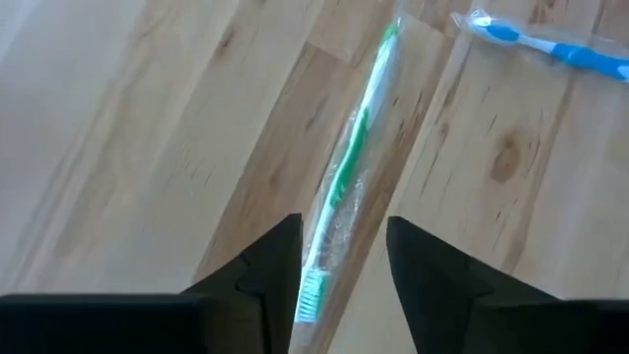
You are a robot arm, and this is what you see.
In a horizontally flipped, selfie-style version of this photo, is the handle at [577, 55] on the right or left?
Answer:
left
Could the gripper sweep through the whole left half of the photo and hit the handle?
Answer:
no
